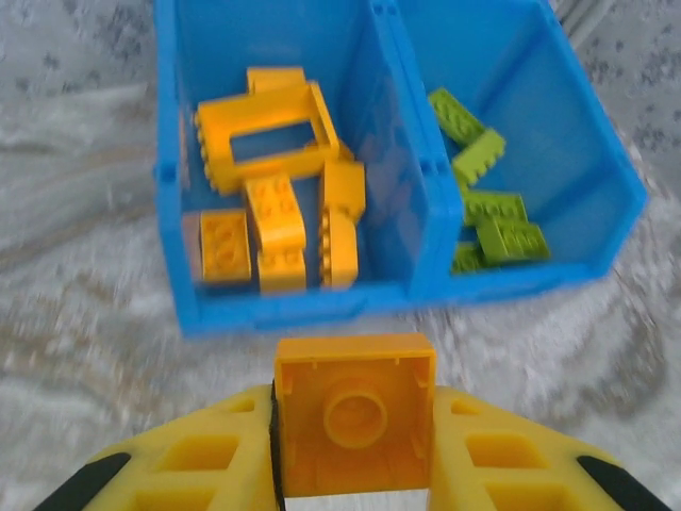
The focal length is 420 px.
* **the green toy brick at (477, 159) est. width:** 2.6 cm
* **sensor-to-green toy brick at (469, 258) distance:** 33.5 cm
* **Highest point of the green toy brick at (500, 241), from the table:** 4.7 cm
